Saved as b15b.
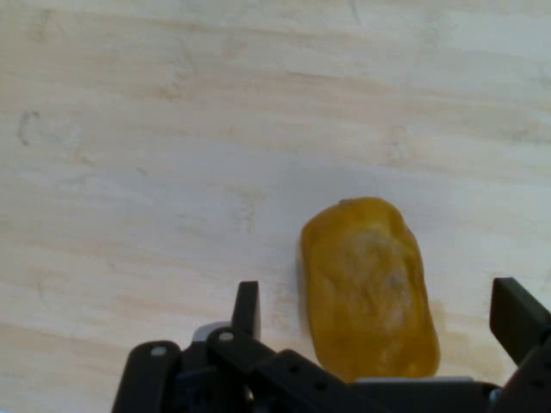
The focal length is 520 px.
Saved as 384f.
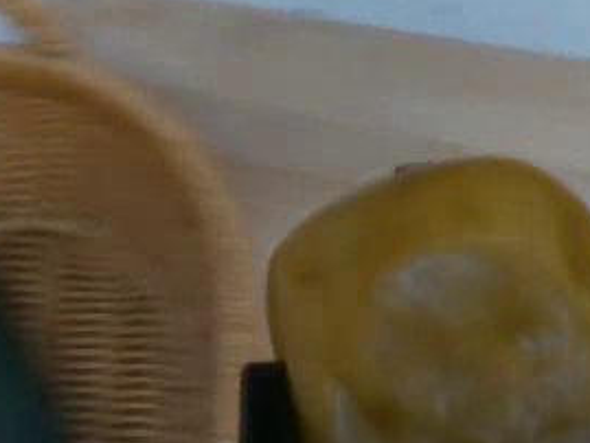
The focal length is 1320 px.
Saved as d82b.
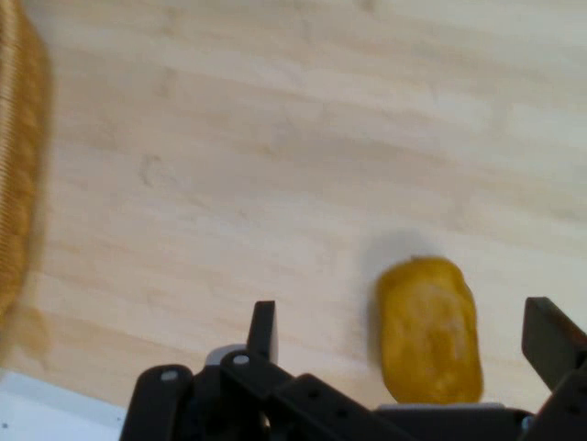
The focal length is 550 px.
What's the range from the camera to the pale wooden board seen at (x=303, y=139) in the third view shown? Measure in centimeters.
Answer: About 37.9 cm
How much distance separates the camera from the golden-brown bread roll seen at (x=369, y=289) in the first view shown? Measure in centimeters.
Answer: About 21.9 cm
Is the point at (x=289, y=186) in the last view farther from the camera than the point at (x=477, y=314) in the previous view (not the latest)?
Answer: Yep
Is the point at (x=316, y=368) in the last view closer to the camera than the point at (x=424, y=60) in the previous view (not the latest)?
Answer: Yep
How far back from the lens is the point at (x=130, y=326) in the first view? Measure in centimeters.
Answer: About 27.8 cm
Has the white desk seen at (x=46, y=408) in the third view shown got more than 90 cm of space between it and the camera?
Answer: Nope
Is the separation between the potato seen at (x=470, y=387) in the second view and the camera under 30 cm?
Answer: Yep
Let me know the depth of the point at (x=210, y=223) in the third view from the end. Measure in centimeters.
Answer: About 28.3 cm
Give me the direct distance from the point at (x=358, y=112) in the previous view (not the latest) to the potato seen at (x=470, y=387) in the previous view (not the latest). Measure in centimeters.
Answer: About 37.2 cm
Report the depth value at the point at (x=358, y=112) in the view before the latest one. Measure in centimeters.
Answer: About 52.2 cm
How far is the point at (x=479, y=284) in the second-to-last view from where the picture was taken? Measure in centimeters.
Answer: About 15.9 cm
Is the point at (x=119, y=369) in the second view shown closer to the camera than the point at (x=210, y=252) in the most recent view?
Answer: Nope
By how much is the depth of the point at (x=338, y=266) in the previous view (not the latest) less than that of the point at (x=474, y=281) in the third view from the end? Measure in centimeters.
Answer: 9.3 cm
